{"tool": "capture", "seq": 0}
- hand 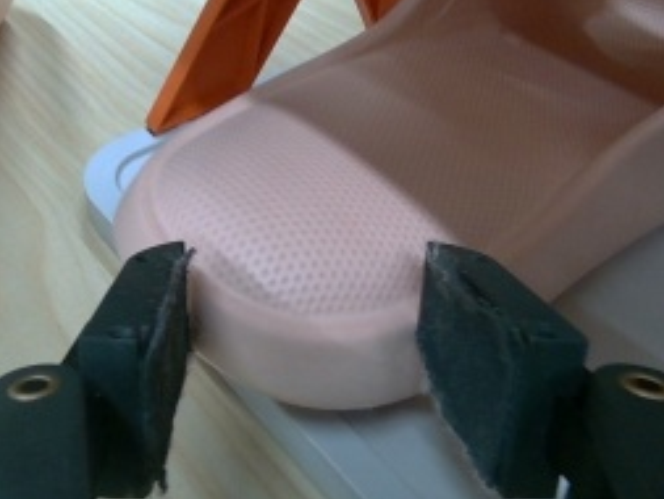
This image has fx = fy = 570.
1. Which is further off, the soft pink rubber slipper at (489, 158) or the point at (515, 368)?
the soft pink rubber slipper at (489, 158)
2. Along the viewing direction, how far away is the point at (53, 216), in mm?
163mm
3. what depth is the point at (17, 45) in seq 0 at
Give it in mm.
221mm
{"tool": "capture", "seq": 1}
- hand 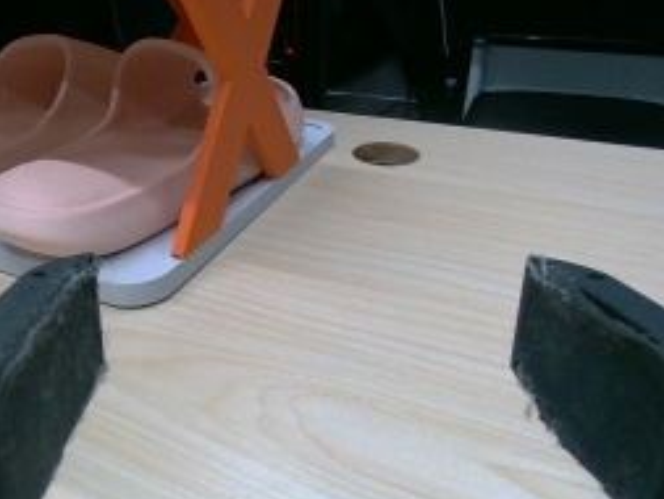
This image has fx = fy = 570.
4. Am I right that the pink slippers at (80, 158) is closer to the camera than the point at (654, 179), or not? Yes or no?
yes
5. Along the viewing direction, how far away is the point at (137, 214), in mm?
269mm
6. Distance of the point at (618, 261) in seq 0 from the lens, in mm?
177mm
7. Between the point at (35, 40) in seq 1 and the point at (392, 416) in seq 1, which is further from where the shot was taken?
the point at (35, 40) in seq 1
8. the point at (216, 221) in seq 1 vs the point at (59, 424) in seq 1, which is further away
the point at (216, 221) in seq 1
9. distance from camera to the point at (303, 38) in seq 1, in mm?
1924mm
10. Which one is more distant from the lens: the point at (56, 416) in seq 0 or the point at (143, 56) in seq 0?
the point at (143, 56) in seq 0
